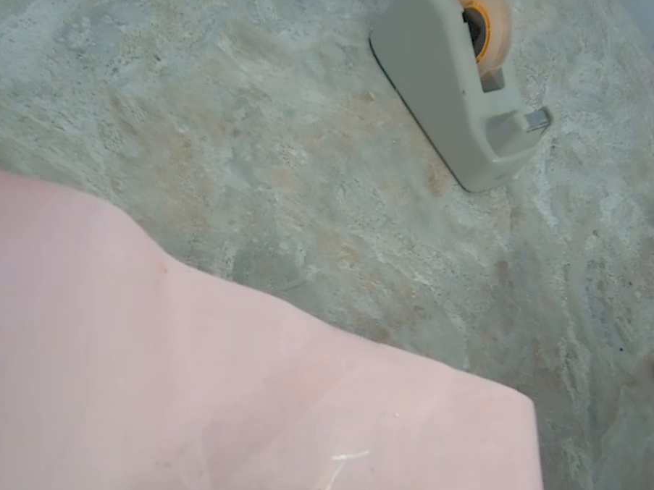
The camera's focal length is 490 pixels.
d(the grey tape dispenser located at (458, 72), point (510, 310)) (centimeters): 12.7
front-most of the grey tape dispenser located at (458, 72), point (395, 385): point (395, 385)
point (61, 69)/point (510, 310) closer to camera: point (61, 69)
